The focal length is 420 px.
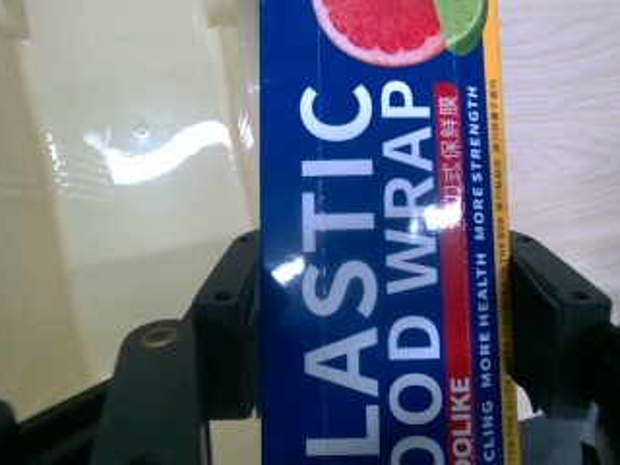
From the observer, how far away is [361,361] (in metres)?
0.08

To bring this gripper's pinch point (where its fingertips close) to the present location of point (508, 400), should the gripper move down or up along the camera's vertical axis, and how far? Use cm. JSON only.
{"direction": "down", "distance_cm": 2.6}

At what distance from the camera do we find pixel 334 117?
8.5cm

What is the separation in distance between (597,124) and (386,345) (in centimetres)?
42.4

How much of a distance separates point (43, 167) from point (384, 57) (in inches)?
11.93

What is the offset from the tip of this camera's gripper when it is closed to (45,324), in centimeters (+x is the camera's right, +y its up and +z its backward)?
(-18.8, -5.2, -17.0)

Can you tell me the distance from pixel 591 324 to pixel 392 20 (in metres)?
0.07

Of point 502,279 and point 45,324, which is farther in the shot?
point 45,324

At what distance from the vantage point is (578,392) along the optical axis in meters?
0.07

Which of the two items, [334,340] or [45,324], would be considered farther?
[45,324]

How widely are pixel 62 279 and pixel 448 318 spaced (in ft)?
1.02

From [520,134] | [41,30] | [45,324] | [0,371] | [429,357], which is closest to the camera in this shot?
[429,357]

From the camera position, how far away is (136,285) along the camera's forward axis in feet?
1.08

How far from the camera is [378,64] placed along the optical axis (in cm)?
8.5

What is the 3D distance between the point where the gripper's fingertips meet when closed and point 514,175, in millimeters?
319

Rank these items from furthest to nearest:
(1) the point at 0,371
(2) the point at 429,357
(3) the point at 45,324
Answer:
(3) the point at 45,324 → (1) the point at 0,371 → (2) the point at 429,357

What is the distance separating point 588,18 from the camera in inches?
14.84

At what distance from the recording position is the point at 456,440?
7.9 centimetres

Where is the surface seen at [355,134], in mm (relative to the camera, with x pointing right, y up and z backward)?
(9, 20, -85)

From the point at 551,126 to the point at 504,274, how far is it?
0.37 metres

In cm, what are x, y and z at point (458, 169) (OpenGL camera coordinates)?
(3.0, 1.3, -8.4)

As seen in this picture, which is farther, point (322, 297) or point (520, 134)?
point (520, 134)

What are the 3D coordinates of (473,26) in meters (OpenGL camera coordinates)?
(0.035, 0.044, -0.086)

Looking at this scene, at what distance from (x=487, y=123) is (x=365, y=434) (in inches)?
2.64

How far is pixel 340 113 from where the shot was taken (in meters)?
0.09

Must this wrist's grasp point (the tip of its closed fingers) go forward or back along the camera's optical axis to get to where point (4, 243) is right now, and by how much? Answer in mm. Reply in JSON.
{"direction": "forward", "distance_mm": 143}

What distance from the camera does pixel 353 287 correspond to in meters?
0.08
